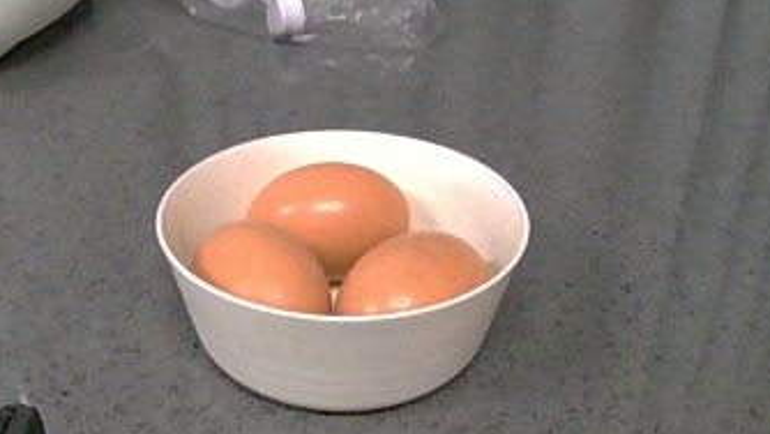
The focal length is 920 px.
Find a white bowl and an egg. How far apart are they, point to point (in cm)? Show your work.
White bowl: at (328, 363), depth ≈ 26.1 cm
Egg: at (409, 271), depth ≈ 27.1 cm
Difference in the image plane ≈ 3.5 cm
Depth difference = 27.1 - 26.1 = 1.0 cm
Straight-line distance = sqrt(difference in the image plane^2 + depth difference^2) = sqrt(3.5^2 + 1.0^2) = 3.6 cm
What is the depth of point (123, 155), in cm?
44.1
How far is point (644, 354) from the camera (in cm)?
31.2
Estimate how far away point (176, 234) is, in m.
0.297
